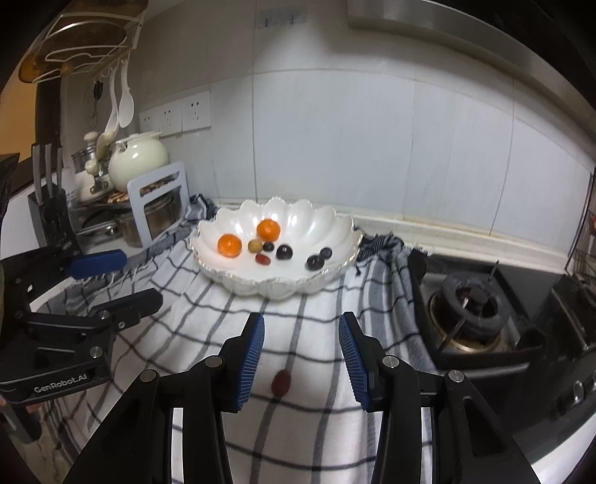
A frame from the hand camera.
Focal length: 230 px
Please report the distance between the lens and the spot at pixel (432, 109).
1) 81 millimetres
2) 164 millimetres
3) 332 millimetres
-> 3) 332 millimetres
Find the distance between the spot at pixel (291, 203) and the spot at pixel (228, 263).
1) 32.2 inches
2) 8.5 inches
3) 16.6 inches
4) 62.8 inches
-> 2) 8.5 inches
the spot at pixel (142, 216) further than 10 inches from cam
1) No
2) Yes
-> 2) Yes
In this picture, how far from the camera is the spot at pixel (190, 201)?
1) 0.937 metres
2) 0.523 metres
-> 2) 0.523 metres
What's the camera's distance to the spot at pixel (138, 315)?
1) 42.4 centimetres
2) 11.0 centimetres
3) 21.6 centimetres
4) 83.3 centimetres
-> 2) 11.0 centimetres
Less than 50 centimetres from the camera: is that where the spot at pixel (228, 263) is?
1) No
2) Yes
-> 2) Yes
